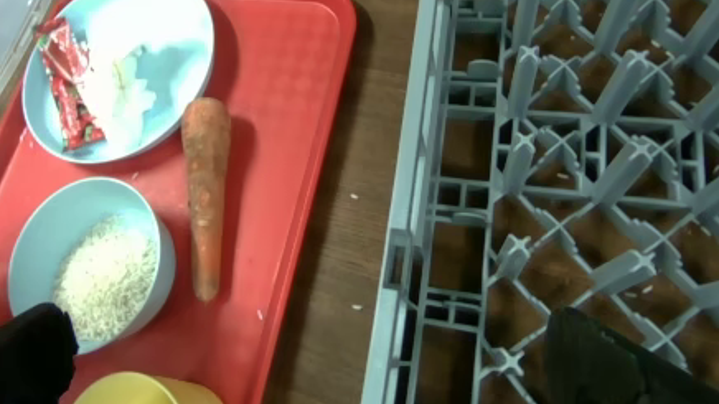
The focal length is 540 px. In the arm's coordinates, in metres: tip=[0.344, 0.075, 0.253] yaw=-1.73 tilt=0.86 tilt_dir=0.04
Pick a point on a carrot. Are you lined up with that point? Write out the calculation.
Carrot: at (205, 119)
Spot straight below the gripper: (389, 352)
Error right in the picture ~ -0.130 m
Error up in the picture ~ 0.159 m
Picture right, in the arm's axes = (cos(yaw), sin(yaw)) = (cos(-1.73), sin(-1.73)) = (-0.159, -0.987)
Picture up, in the arm's axes = (-sin(yaw), cos(yaw)) = (0.987, -0.159)
Move = error right * picture right + error up * picture up = -0.130 * (-0.159, -0.987) + 0.159 * (0.987, -0.159) = (0.178, 0.103) m
New position = tip + move = (0.344, 0.075) + (0.178, 0.103) = (0.522, 0.178) m
Length of the move = sqrt(0.178**2 + 0.103**2) = 0.206 m
Lined up (within 0.02 m)? 0.206 >= 0.02, so no
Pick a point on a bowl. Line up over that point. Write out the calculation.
Bowl: at (96, 200)
Spot straight below the gripper: (389, 352)
Error right in the picture ~ -0.212 m
Error up in the picture ~ 0.106 m
Picture right, in the arm's axes = (cos(yaw), sin(yaw)) = (cos(-1.73), sin(-1.73)) = (-0.159, -0.987)
Picture up, in the arm's axes = (-sin(yaw), cos(yaw)) = (0.987, -0.159)
Move = error right * picture right + error up * picture up = -0.212 * (-0.159, -0.987) + 0.106 * (0.987, -0.159) = (0.138, 0.192) m
New position = tip + move = (0.344, 0.075) + (0.138, 0.192) = (0.482, 0.267) m
Length of the move = sqrt(0.138**2 + 0.192**2) = 0.236 m
Lined up to begin with (within 0.02 m)? 0.236 >= 0.02, so no
